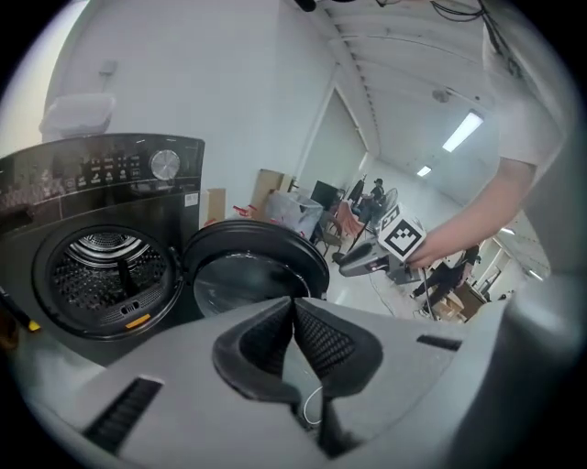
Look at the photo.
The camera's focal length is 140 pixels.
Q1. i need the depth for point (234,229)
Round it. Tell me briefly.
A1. About 30 cm from the camera.

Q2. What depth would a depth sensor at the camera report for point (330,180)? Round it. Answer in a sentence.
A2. Its depth is about 307 cm.

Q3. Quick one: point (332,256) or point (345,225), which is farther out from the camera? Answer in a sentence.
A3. Point (345,225) lies farther out.

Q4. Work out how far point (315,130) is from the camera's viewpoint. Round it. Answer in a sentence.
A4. I'd estimate 157 cm.

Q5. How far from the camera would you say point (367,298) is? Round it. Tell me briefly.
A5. 173 cm, roughly.

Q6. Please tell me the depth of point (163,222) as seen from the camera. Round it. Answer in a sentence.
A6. It's roughly 28 cm from the lens.

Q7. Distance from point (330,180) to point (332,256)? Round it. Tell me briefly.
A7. roughly 179 cm

